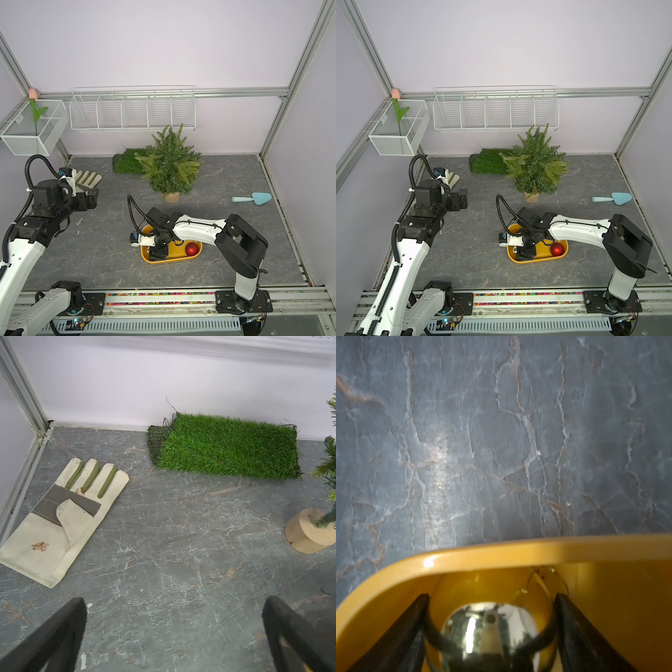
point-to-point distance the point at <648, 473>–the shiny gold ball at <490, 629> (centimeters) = 11.4
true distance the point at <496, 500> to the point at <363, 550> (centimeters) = 9.8
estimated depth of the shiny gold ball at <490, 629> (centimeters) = 6.5
